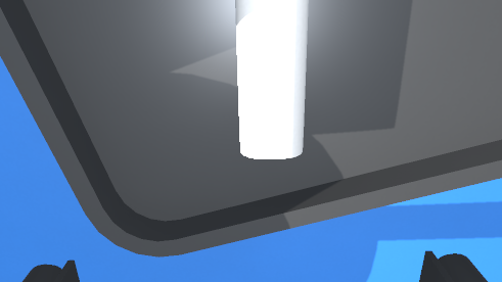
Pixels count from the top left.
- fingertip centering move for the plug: 0.4 cm right, 5.9 cm up
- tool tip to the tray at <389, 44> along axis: 1.3 cm
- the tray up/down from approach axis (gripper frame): 5.3 cm up
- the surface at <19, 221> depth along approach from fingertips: 1.6 cm
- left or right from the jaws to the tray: right
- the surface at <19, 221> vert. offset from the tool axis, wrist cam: 0.3 cm up
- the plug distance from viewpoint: 6.5 cm
